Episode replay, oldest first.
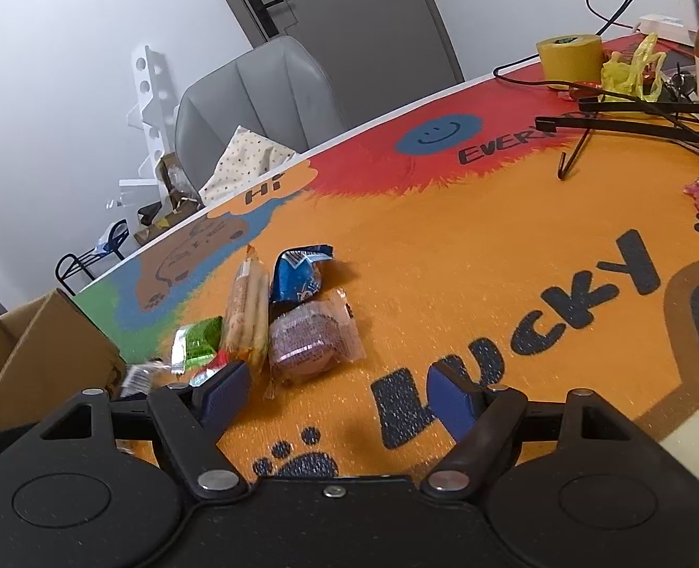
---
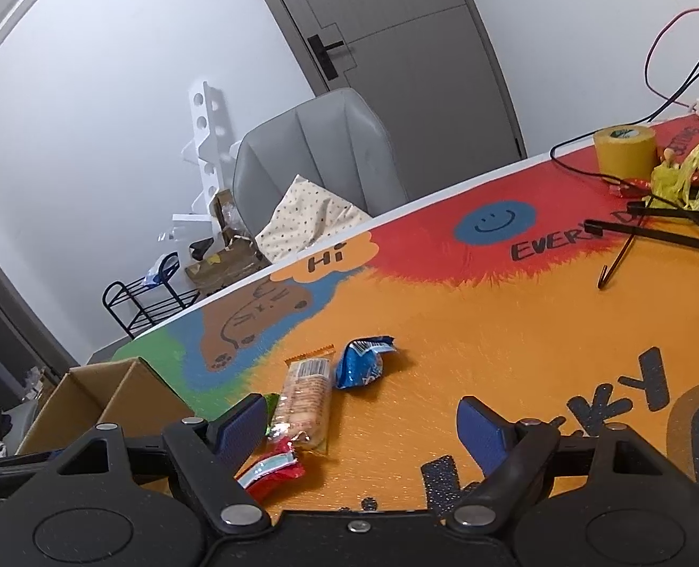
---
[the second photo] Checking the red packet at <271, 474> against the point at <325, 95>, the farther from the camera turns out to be the point at <325, 95>.
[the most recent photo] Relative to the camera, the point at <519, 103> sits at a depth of 164.1 centimetres.
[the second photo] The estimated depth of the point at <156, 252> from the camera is 216.2 centimetres.
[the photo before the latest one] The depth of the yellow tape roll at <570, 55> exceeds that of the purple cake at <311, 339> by 11.0 centimetres.
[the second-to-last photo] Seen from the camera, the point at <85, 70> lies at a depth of 143.4 centimetres.
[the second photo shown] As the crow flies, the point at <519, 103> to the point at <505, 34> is 37.0 centimetres.
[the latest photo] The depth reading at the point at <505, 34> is 137.5 centimetres.
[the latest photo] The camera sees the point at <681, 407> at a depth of 16.6 centimetres.
